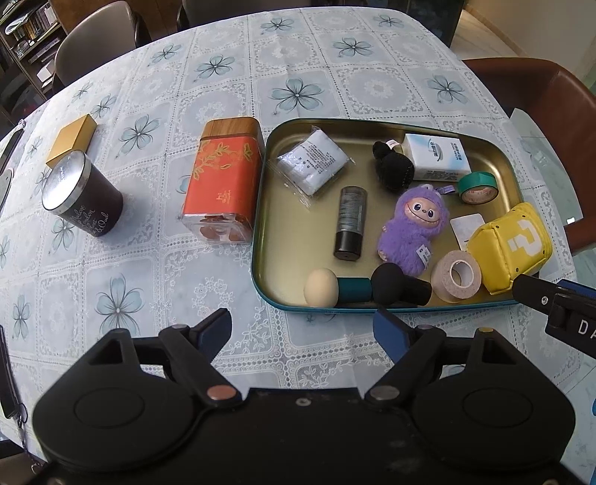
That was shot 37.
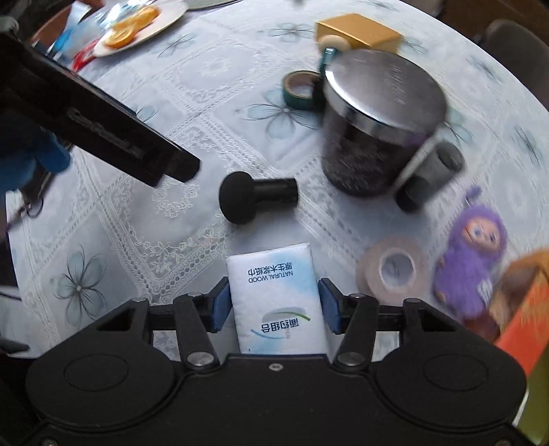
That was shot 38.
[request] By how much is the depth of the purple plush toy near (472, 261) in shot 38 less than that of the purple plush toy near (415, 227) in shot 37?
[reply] 9.6cm
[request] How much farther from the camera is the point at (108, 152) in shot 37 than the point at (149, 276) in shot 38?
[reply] 16.1cm
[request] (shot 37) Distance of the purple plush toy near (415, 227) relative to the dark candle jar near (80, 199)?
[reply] ~35.4cm
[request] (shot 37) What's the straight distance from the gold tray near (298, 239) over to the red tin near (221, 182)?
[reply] ~9.5cm
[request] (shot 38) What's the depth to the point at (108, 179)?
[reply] ~22.3cm
